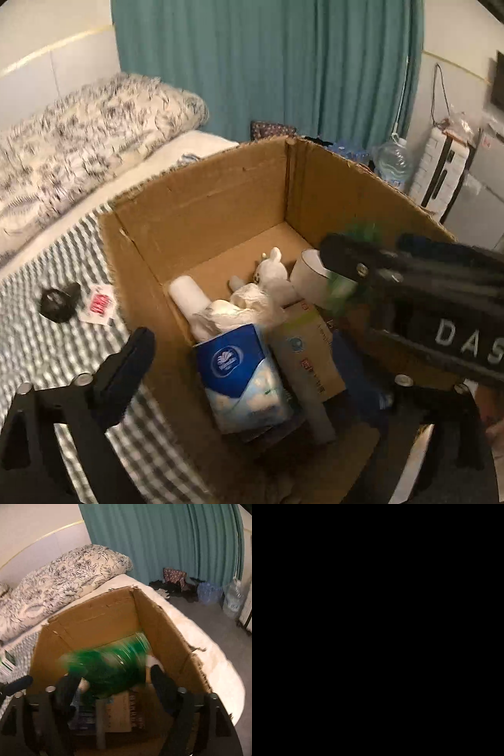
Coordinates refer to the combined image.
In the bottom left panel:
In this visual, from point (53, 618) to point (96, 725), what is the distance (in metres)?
0.24

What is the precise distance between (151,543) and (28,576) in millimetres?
1471

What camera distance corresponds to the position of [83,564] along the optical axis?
2.023 ft

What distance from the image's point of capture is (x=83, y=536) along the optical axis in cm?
89.4

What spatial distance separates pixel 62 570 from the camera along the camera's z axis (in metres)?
0.66

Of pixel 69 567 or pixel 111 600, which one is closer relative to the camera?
pixel 111 600

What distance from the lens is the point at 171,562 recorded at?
61.61 inches

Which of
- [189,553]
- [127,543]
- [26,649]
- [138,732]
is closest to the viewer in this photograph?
[138,732]

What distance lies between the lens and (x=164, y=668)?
0.21 m

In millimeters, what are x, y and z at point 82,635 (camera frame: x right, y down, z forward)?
(-111, 12, 290)

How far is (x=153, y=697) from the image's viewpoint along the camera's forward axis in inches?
7.26

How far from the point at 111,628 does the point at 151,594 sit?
0.871 ft

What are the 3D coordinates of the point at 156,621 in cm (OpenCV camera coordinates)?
(4.8, -1.4, 18.4)

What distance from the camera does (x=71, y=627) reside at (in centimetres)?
26.6

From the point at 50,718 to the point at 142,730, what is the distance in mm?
169

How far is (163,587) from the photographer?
1582 mm

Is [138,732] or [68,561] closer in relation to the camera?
[138,732]
